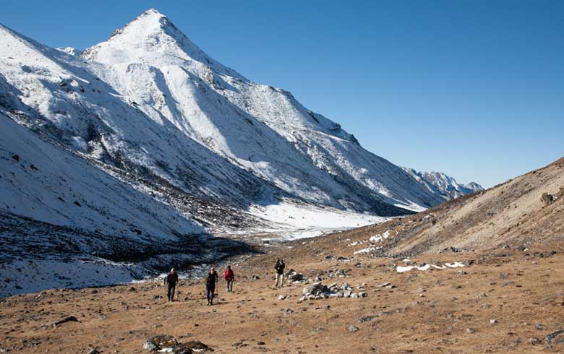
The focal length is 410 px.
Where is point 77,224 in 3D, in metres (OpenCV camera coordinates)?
(-28.98, 6.70, 58.50)

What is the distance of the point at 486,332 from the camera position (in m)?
12.3

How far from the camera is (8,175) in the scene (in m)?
59.8

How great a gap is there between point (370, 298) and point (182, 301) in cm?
1177

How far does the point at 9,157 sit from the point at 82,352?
5965 cm

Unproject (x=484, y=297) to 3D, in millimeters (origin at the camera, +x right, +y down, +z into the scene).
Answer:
(7643, 4553, 15648)

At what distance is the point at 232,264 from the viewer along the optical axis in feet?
162

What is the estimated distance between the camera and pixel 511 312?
13445 millimetres

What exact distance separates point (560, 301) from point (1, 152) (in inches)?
2865

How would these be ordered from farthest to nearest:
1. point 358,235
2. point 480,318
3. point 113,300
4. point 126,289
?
point 358,235 > point 126,289 > point 113,300 > point 480,318

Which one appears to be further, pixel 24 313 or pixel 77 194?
pixel 77 194

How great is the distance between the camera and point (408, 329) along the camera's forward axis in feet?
45.3

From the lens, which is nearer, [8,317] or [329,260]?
[8,317]

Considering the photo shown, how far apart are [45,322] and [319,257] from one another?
2694cm

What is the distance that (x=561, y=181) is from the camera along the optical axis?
102 feet

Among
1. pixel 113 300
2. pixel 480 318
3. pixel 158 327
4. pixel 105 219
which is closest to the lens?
pixel 480 318

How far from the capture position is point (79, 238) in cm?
5144

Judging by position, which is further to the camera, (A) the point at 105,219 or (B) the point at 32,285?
(A) the point at 105,219

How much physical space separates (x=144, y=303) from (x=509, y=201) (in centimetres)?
3020

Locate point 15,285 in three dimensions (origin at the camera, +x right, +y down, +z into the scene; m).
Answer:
(-21.09, 8.56, 32.75)

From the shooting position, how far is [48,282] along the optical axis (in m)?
35.5

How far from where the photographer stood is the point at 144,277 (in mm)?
43438

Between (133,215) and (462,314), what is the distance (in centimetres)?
6801
